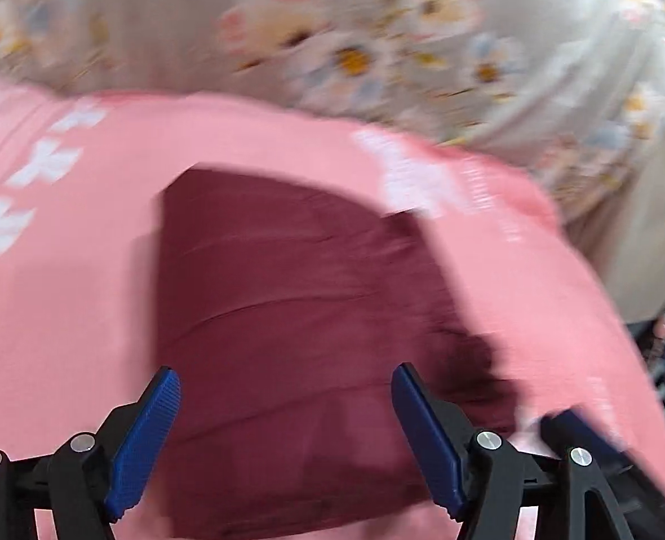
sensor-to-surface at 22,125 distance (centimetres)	36.0
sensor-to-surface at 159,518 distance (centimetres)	16.0
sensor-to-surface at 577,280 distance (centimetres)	63.4
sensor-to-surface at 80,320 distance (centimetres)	23.9
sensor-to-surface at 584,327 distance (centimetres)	50.4
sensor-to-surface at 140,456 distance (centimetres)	7.0
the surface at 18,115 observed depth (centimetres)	36.3
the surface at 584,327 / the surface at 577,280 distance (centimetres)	17.5
